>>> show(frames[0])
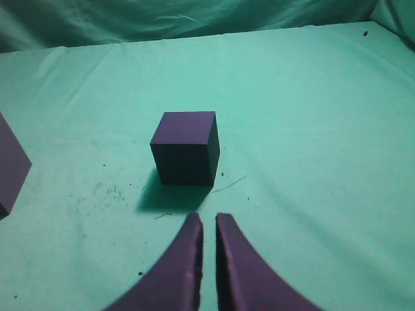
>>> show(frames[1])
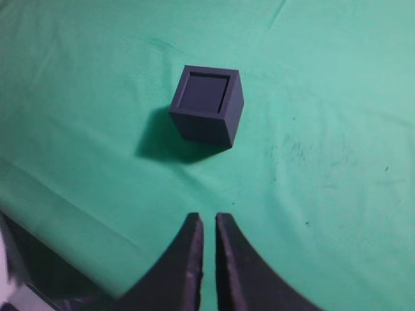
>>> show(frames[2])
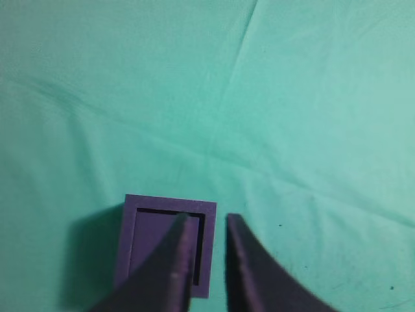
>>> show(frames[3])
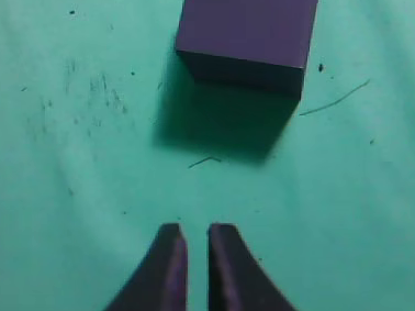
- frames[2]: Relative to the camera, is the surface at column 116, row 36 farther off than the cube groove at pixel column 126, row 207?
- yes
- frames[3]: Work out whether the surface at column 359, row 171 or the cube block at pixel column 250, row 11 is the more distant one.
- the surface at column 359, row 171
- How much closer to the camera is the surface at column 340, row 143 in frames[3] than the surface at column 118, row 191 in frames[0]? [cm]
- 6.1 cm
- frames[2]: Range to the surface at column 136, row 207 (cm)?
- 27.9 cm
